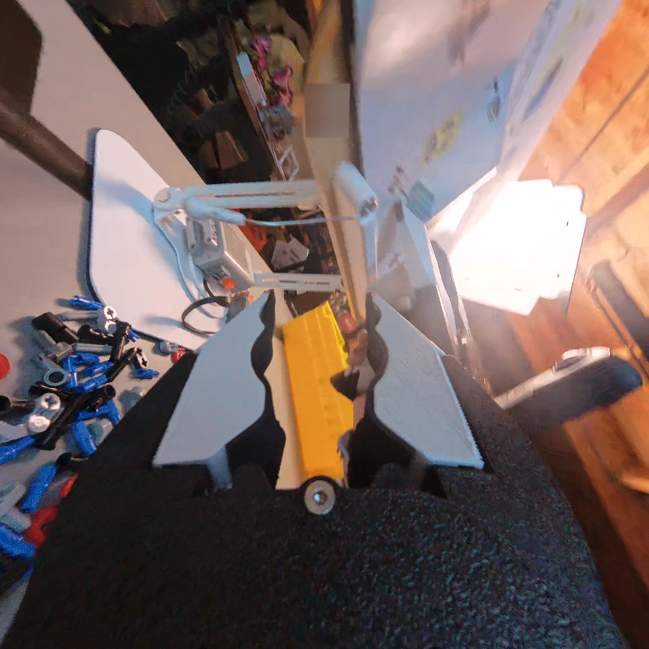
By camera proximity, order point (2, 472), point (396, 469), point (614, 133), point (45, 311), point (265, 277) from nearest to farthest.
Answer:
point (396, 469)
point (2, 472)
point (45, 311)
point (265, 277)
point (614, 133)

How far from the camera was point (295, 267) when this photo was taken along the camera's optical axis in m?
3.35

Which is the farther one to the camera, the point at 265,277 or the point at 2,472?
the point at 265,277

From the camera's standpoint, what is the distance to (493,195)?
0.34 m

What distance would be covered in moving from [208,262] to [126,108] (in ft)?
0.52

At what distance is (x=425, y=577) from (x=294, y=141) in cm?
214.8

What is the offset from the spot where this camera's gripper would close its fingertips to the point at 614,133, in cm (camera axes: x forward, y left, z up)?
(220.8, -251.3, 164.3)

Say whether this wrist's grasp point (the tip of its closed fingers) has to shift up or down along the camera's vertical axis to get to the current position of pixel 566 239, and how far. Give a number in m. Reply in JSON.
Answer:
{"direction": "up", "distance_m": 0.134}

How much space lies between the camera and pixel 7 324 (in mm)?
113

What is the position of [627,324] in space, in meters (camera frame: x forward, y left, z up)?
(2.350, -2.619, 0.001)

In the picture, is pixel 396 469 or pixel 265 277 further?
pixel 265 277

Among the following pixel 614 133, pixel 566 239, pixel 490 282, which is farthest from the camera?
pixel 614 133

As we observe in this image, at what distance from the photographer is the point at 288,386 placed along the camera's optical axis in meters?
0.47

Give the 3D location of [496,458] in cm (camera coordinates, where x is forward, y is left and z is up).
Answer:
(6.3, -4.0, -3.1)

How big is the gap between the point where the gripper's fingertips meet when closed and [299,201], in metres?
0.09

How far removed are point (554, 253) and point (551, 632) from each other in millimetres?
629

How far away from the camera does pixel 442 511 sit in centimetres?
5.0

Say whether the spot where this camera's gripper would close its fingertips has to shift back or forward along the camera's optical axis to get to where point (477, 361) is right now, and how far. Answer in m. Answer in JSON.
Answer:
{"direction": "forward", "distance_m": 0.066}

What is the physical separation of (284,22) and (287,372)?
9.847ft

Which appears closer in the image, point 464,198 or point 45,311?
point 45,311

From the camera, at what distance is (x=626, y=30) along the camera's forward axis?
82.07 inches

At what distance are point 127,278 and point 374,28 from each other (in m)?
0.18

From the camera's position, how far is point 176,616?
3.9 centimetres

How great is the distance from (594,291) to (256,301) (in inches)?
146.90

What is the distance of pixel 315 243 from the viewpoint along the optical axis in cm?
312.1

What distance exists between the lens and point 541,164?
3.15m

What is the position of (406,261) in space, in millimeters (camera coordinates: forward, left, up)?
(194, -59, 45)
